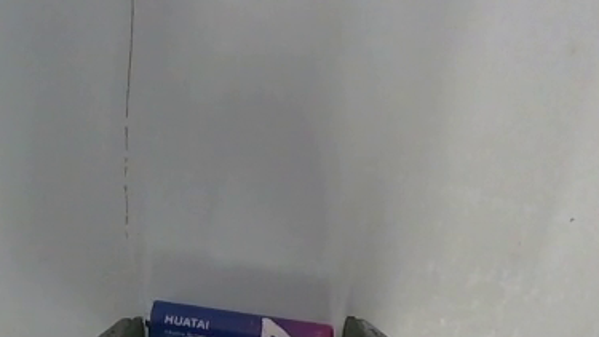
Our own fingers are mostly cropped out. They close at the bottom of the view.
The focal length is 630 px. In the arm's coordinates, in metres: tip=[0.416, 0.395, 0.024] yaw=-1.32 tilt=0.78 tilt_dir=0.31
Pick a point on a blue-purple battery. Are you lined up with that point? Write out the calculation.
Blue-purple battery: pixel (230, 331)
Spot straight below the gripper: (241, 334)
Gap right in the picture ≈ -0.003 m
Gap up in the picture ≈ 0.002 m
Picture right, in the arm's axes = (cos(yaw), sin(yaw)) = (cos(-1.32), sin(-1.32)) = (0.248, -0.969)
Picture up, in the arm's axes = (-sin(yaw), cos(yaw)) = (0.969, 0.248)
Move = gap right × picture right + gap up × picture up = -0.003 × (0.248, -0.969) + 0.002 × (0.969, 0.248) = (0.001, 0.003) m
New position = tip + move = (0.416, 0.395) + (0.001, 0.003) = (0.417, 0.398) m
Distance to move = √(0.001² + 0.003²) = 0.003 m
Lined up (within 0.02 m)? 0.003 < 0.02, so yes
